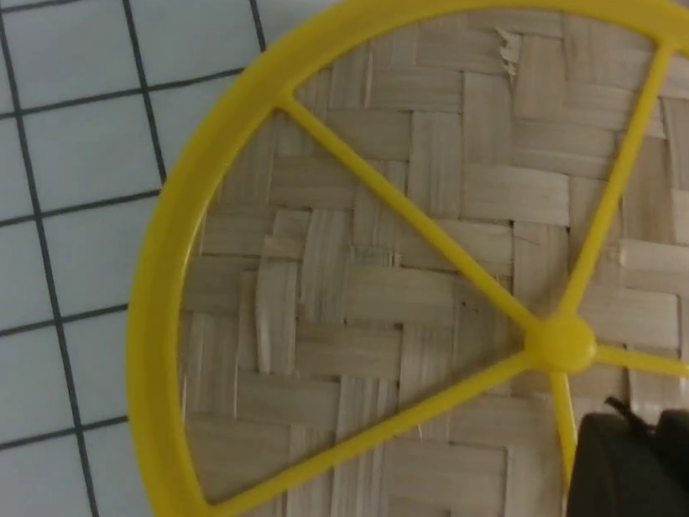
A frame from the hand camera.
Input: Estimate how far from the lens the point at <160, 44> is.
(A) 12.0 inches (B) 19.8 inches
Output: (A) 12.0 inches
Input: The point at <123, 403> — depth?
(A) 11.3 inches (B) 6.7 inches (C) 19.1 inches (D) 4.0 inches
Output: (A) 11.3 inches
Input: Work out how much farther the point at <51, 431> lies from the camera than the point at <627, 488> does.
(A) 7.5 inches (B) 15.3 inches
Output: (A) 7.5 inches
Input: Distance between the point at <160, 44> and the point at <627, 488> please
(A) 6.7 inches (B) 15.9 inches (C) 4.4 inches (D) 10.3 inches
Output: (D) 10.3 inches
